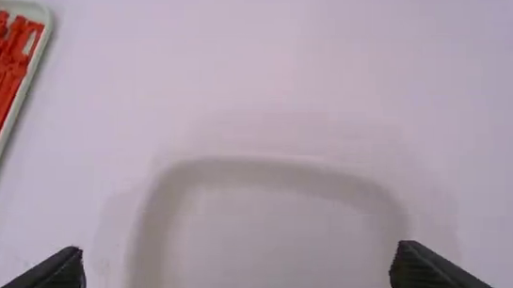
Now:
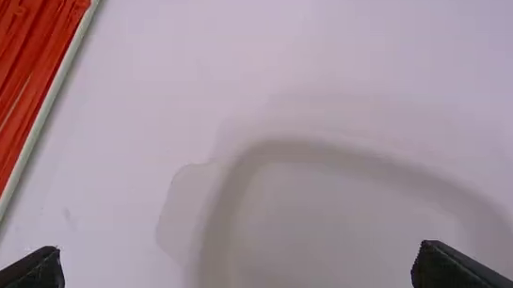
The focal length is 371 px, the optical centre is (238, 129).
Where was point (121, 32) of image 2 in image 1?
[57, 93]
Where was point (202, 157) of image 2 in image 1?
[135, 191]
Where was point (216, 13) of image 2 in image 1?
[138, 65]
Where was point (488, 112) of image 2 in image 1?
[377, 112]
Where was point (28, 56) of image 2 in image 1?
out of view
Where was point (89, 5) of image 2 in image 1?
[26, 73]
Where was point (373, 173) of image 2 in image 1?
[286, 180]
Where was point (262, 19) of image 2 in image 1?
[177, 64]
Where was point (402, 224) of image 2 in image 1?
[317, 221]
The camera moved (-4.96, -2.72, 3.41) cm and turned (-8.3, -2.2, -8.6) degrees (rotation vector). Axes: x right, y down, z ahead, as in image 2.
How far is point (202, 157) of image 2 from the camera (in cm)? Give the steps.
Match in image 1: (135, 191)
Lens distortion: small
Without the rotation = (135, 191) rotated by (8.3, 2.2, 8.6) degrees = (147, 122)
Shift in x = 147 - 202 = -55 px
Pixels from centre = 147 - 238 = -91 px
Depth = (focal length * move right - pixels from centre * move ahead) / shift = (371 * (-4.96) - (-91) * 3.41) / (-55) = (-1840.16 - (-310.31)) / (-55) = -1529.85 / (-55) = 27.8 cm
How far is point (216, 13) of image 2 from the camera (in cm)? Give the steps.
Match in image 1: (138, 65)
Lens distortion: small
Without the rotation = (138, 65) rotated by (8.3, 2.2, 8.6) degrees = (165, -5)
Shift in x = 165 - 216 = -51 px
Pixels from centre = 165 - 238 = -73 px
Depth = (focal length * move right - pixels from centre * move ahead) / shift = (371 * (-4.96) - (-73) * 3.41) / (-51) = (-1840.16 - (-248.93)) / (-51) = -1591.23 / (-51) = 31.2 cm
